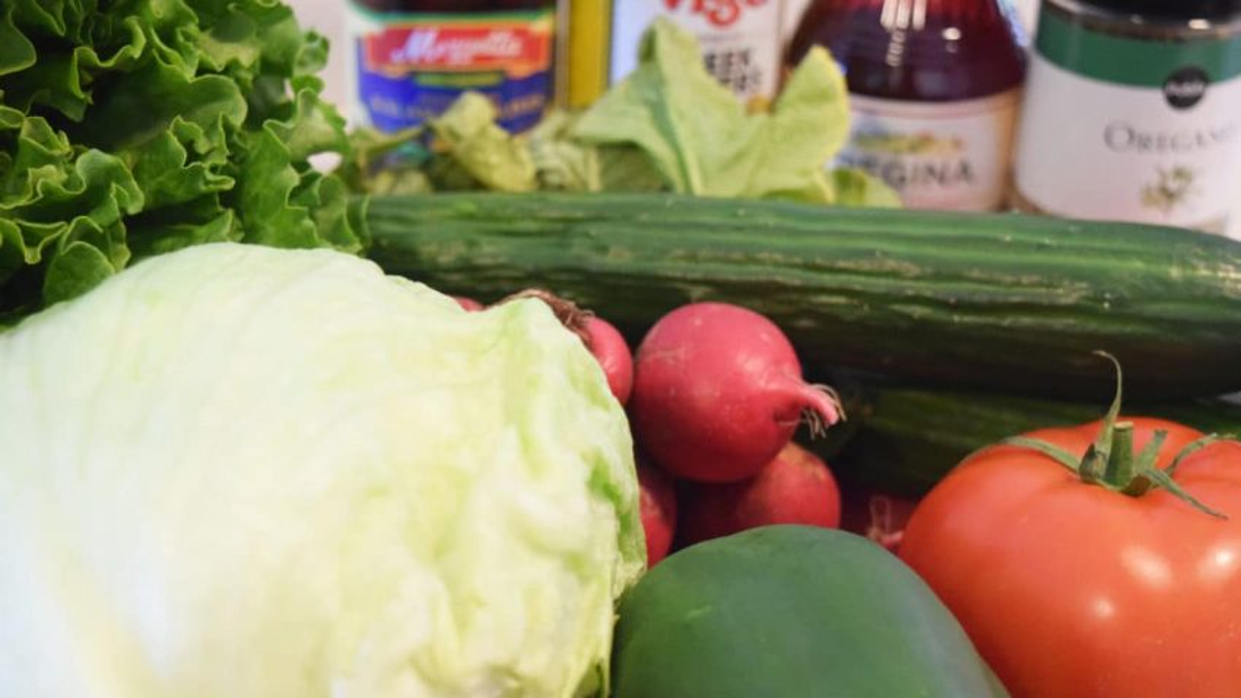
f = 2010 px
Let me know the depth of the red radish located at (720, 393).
About 388mm.

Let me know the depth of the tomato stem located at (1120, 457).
About 363mm.

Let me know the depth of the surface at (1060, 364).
About 414mm.

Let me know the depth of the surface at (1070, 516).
About 358mm.

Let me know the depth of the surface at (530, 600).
About 316mm.

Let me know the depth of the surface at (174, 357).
About 325mm.

